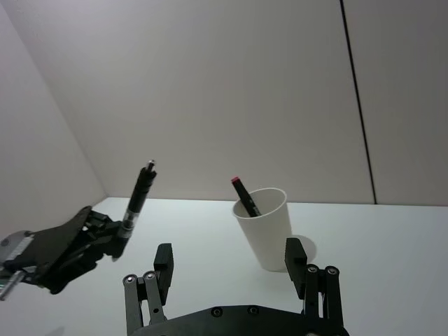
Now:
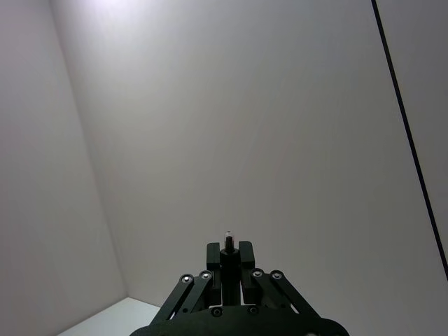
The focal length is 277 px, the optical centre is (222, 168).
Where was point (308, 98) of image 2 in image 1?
out of view
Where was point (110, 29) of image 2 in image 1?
out of view
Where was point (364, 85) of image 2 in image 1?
out of view
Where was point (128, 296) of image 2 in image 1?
[109, 196]
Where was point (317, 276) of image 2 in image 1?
[270, 142]
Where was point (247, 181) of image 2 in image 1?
[207, 70]
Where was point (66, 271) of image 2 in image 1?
[46, 180]
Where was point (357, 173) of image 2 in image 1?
[299, 48]
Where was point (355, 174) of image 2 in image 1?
[298, 50]
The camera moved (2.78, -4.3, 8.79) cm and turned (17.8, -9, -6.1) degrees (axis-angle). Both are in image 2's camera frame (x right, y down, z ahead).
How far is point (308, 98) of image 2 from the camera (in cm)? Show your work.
Same point in image 1: out of view, so can't triangulate
Depth: about 41.6 cm
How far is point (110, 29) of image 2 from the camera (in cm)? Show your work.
Same point in image 1: out of view, so can't triangulate
Depth: about 70.9 cm
